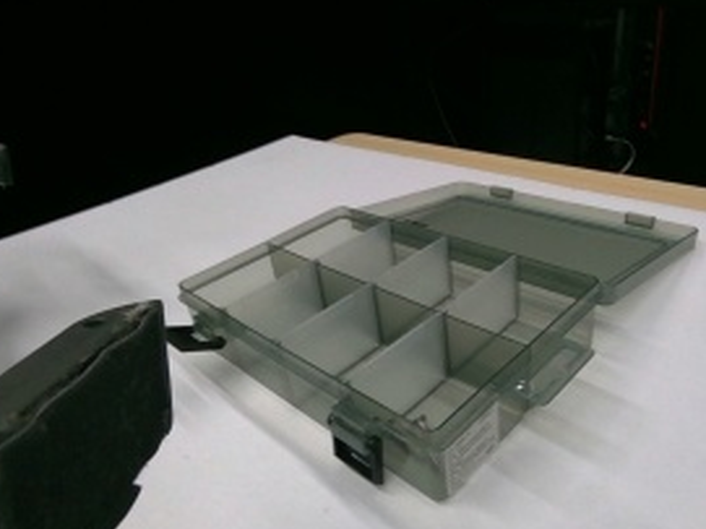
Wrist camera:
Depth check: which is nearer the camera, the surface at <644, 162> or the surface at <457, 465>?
The surface at <457, 465>.

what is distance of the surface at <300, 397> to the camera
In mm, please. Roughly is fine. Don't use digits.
Two hundred sixty-seven millimetres.

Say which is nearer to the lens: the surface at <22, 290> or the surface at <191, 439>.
The surface at <191, 439>.

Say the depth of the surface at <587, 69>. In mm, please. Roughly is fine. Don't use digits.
One thousand four hundred forty-seven millimetres.

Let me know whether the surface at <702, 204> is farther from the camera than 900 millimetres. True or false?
False.

